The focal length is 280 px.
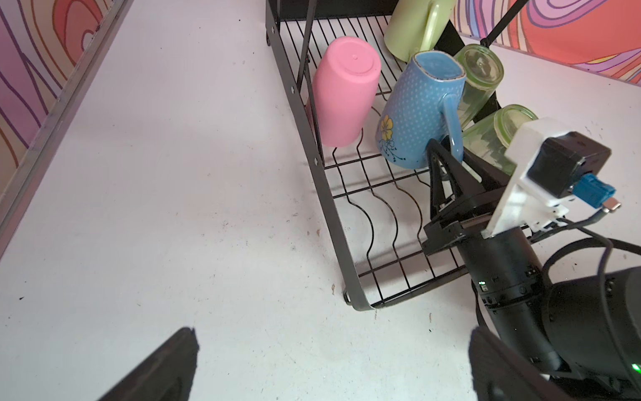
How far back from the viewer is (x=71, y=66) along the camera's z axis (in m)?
0.407

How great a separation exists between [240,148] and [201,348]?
0.214m

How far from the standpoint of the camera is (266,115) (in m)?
0.389

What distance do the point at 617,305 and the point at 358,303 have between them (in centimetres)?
18.6

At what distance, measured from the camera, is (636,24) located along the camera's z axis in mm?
507

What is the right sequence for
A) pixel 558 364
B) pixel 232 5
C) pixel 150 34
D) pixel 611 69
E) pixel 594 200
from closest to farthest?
pixel 594 200, pixel 558 364, pixel 150 34, pixel 232 5, pixel 611 69

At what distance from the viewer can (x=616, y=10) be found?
0.491m

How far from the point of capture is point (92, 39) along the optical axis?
43.2 cm

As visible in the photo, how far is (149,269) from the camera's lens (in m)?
0.303

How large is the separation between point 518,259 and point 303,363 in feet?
0.737

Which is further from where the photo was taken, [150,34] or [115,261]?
[150,34]

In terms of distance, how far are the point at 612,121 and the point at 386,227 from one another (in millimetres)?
566

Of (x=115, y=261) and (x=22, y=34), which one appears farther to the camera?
(x=22, y=34)

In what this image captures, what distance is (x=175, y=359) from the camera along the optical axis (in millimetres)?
87

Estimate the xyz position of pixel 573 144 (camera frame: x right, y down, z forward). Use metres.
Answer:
(0.158, -0.033, 0.166)

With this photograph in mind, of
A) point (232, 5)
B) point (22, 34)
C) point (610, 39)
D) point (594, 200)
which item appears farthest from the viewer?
point (610, 39)

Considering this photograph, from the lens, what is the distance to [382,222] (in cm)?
34.4

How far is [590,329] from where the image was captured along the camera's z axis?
6.53 inches

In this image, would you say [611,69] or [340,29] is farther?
[611,69]

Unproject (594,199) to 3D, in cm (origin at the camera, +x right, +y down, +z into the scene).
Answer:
(17.0, -0.1, 16.6)

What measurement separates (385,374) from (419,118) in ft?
0.848

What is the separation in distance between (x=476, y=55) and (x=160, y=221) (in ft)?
1.371

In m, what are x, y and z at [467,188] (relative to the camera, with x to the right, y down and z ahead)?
(0.133, -0.010, 0.246)
